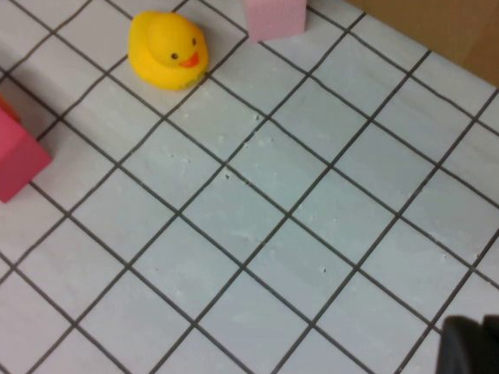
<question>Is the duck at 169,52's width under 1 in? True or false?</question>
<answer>false</answer>
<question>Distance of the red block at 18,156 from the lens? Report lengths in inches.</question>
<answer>That's 11.1 in.</answer>
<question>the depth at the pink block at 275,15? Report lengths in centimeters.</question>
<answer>I'd estimate 31.4 cm.</answer>
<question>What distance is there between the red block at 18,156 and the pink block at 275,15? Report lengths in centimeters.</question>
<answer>I get 16.5 cm.</answer>
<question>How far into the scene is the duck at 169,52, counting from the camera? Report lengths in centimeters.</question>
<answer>It's roughly 29.2 cm from the lens.</answer>
